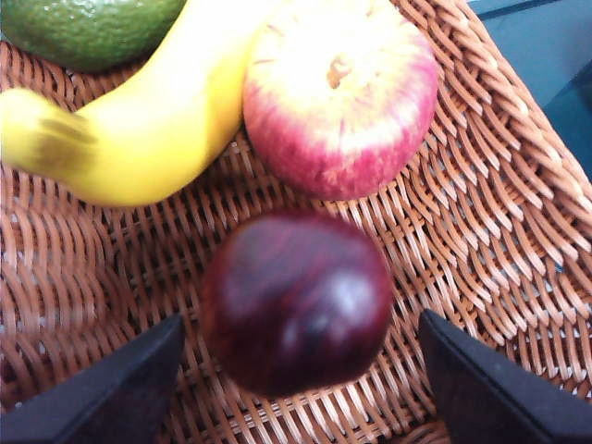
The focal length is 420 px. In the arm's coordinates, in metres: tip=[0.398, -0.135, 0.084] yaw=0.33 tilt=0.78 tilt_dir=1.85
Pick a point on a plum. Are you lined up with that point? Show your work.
Plum: pixel (297, 301)
Where the gripper would land, going straight down: (306, 323)
Error right in the picture: about -0.003 m
Error up in the picture: about 0.003 m
Picture right, in the arm's axes = (cos(yaw), sin(yaw)) = (cos(0.33), sin(0.33)) = (0.946, 0.324)
Picture up, in the arm's axes = (-sin(yaw), cos(yaw)) = (-0.324, 0.946)
Move = error right * picture right + error up * picture up = -0.003 * (0.946, 0.324) + 0.003 * (-0.324, 0.946) = (-0.004, 0.002) m
Target = tip + move = (0.398, -0.135) + (-0.004, 0.002) = (0.394, -0.133) m
Distance to move = sqrt((-0.004)^2 + 0.002^2) = 0.004 m
Lined up (within 0.02 m)? 0.004 < 0.02, so yes
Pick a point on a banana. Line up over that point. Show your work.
Banana: pixel (139, 139)
Where the gripper would land, going straight down: (306, 323)
Error right in the picture: about -0.052 m
Error up in the picture: about 0.052 m
Picture right, in the arm's axes = (cos(yaw), sin(yaw)) = (cos(0.33), sin(0.33)) = (0.946, 0.324)
Picture up, in the arm's axes = (-sin(yaw), cos(yaw)) = (-0.324, 0.946)
Move = error right * picture right + error up * picture up = -0.052 * (0.946, 0.324) + 0.052 * (-0.324, 0.946) = (-0.066, 0.032) m
Target = tip + move = (0.398, -0.135) + (-0.066, 0.032) = (0.332, -0.103) m
Distance to move = sqrt((-0.066)^2 + 0.032^2) = 0.073 m
Lined up already (within 0.02 m)? 0.073 >= 0.02, so no
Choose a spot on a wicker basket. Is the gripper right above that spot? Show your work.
Wicker basket: pixel (482, 213)
Where the gripper would land, going straight down: (306, 323)
Error right in the picture: about 0.069 m
Error up in the picture: about 0.047 m
Picture right, in the arm's axes = (cos(yaw), sin(yaw)) = (cos(0.33), sin(0.33)) = (0.946, 0.324)
Picture up, in the arm's axes = (-sin(yaw), cos(yaw)) = (-0.324, 0.946)
Move = error right * picture right + error up * picture up = 0.069 * (0.946, 0.324) + 0.047 * (-0.324, 0.946) = (0.050, 0.067) m
Target = tip + move = (0.398, -0.135) + (0.050, 0.067) = (0.448, -0.068) m
Distance to move = sqrt(0.050^2 + 0.067^2) = 0.084 m
Lined up (within 0.02 m)? 0.084 >= 0.02, so no
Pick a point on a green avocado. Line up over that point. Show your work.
Green avocado: pixel (88, 28)
Where the gripper would land, going straight down: (306, 323)
Error right in the picture: about -0.085 m
Error up in the picture: about 0.113 m
Picture right, in the arm's axes = (cos(yaw), sin(yaw)) = (cos(0.33), sin(0.33)) = (0.946, 0.324)
Picture up, in the arm's axes = (-sin(yaw), cos(yaw)) = (-0.324, 0.946)
Move = error right * picture right + error up * picture up = -0.085 * (0.946, 0.324) + 0.113 * (-0.324, 0.946) = (-0.117, 0.079) m
Target = tip + move = (0.398, -0.135) + (-0.117, 0.079) = (0.281, -0.056) m
Distance to move = sqrt((-0.117)^2 + 0.079^2) = 0.141 m
Lined up already (within 0.02 m)? 0.141 >= 0.02, so no
